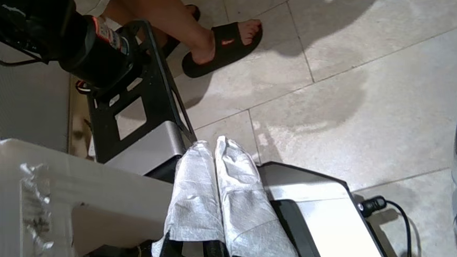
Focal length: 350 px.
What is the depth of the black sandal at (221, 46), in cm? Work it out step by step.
Real size ≈ 14.6 cm
Endpoints: (213, 27), (229, 64)
Apparent size = √((229 − 213)² + (64 − 27)²) = 40 px
Depth = focal length × real size / apparent size = 350 × 14.6 / 40 = 127.8 cm
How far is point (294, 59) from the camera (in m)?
1.178
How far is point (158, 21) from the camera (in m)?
1.103
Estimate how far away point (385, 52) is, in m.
1.019
